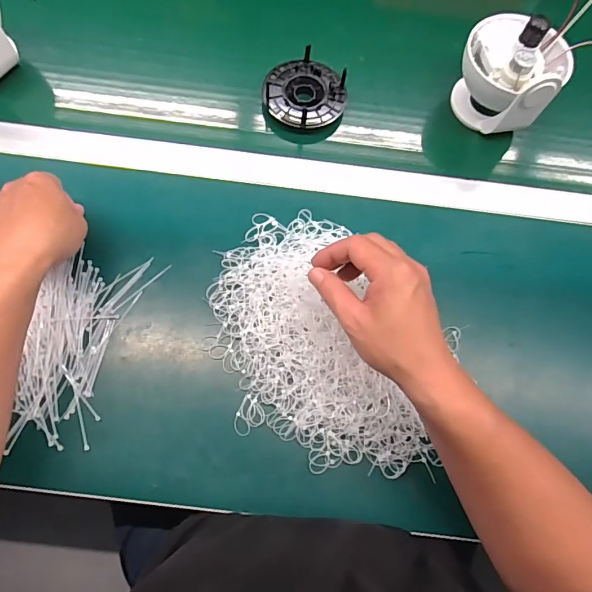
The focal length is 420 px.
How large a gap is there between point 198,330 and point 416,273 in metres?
0.228

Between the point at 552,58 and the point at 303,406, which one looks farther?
the point at 552,58

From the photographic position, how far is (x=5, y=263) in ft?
1.079

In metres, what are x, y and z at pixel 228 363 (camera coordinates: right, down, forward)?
(-0.067, 0.067, 0.419)

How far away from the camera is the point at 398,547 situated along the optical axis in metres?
0.342

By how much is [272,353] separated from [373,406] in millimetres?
108

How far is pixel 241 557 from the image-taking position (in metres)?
0.290

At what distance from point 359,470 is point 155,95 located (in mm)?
487

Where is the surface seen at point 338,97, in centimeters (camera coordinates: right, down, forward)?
(5.0, -23.9, 51.6)

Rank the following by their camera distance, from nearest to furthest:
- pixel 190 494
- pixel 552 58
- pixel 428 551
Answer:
pixel 428 551 < pixel 190 494 < pixel 552 58

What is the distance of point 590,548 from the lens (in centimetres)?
30.1

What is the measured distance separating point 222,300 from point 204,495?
18.8 cm

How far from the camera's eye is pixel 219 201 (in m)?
0.472

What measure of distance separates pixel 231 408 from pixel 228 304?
104 mm

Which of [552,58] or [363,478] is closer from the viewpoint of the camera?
[363,478]

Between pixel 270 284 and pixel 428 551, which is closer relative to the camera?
pixel 428 551

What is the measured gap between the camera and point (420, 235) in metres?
0.480

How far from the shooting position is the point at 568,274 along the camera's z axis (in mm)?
450

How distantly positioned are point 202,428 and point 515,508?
0.266 metres

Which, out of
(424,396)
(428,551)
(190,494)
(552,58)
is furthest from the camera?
(552,58)

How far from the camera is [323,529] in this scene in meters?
0.340

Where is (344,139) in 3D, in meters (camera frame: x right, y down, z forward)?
(0.059, -0.193, 0.526)

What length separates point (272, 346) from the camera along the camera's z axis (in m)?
0.413
